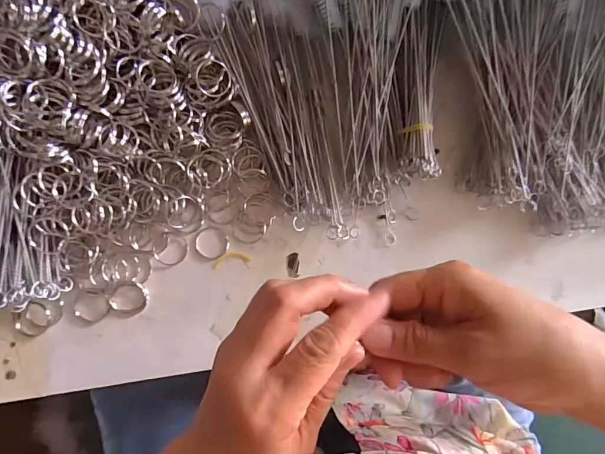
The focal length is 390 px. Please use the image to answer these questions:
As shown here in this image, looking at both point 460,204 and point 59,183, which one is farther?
point 460,204

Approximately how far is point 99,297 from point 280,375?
172mm

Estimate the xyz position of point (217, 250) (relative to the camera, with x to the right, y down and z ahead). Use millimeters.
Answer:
(-63, 17, 296)

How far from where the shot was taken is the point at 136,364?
0.933 ft

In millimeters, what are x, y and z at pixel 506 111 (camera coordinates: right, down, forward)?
(147, -83, 279)

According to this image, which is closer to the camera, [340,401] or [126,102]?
[126,102]

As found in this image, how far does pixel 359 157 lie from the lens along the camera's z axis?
28.4cm

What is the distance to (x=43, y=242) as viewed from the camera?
0.265 metres

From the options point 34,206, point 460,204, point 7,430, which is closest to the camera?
point 34,206

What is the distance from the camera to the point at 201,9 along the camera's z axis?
27.6 cm

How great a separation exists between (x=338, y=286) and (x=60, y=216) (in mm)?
197

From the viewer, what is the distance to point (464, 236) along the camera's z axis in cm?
30.9

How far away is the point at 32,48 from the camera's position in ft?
0.793

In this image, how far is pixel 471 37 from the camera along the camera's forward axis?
26.7 cm

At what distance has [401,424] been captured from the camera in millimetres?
287

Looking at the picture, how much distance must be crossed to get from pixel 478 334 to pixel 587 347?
46 millimetres

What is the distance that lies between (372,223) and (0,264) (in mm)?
254

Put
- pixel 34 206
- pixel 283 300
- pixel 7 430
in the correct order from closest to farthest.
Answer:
1. pixel 283 300
2. pixel 34 206
3. pixel 7 430

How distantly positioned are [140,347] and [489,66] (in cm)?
31.7

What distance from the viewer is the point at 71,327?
0.280 meters

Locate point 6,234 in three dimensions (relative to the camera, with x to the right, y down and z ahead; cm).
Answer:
(-19.0, 0.5, 25.7)

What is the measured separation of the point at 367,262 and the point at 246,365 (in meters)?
0.147
